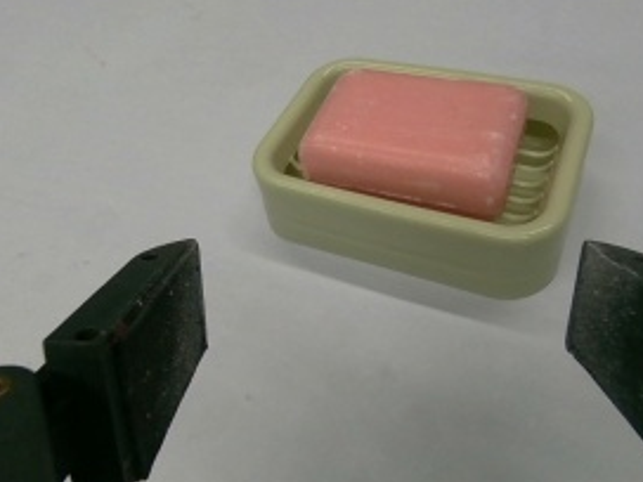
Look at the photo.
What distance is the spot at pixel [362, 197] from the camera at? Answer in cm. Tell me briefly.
Roughly 18.3 centimeters.
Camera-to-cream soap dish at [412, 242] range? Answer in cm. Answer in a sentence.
That's 18.2 centimeters.
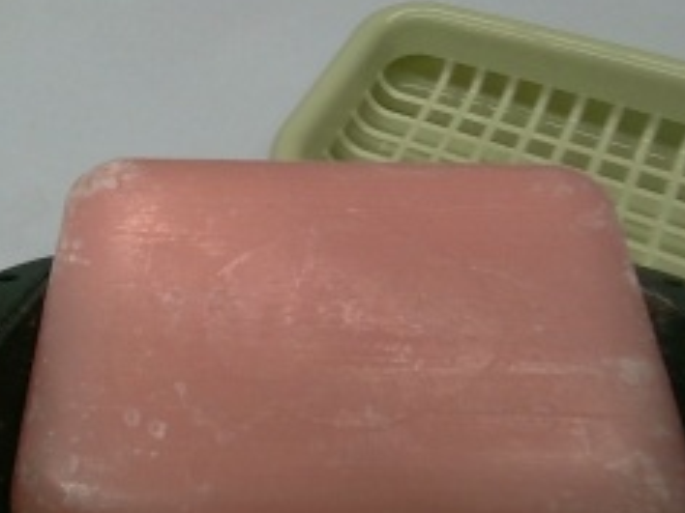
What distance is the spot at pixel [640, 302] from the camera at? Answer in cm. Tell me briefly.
Roughly 7.8 centimeters.
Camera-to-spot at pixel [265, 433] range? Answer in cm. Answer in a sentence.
That's 6.4 centimeters.
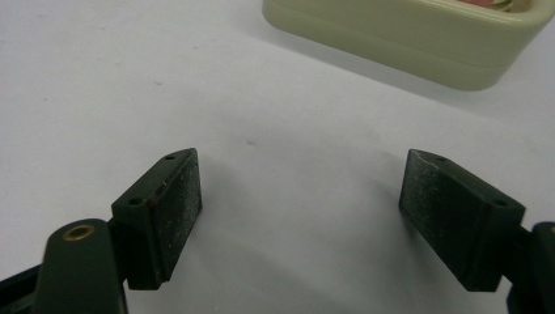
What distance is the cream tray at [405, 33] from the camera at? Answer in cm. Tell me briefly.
Roughly 11.9 centimeters.
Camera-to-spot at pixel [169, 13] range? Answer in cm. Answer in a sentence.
That's 15.9 centimeters.
